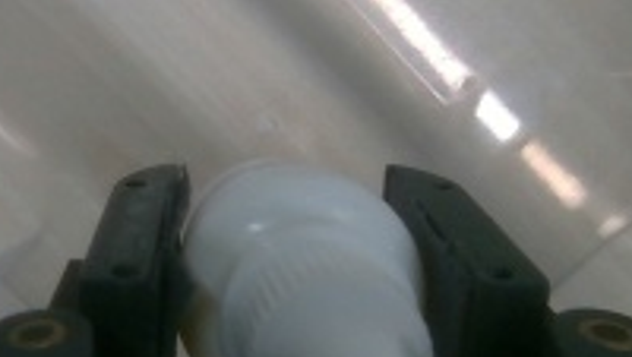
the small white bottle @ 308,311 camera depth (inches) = 2.8
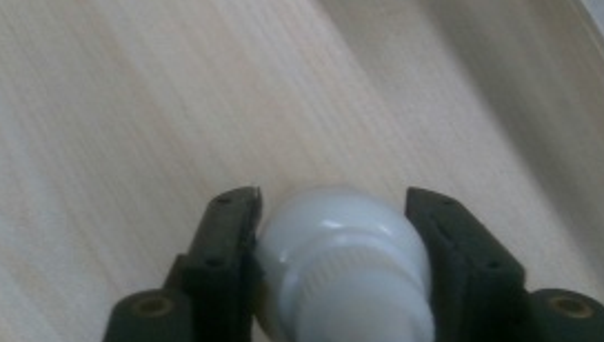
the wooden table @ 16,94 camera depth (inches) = 4.8
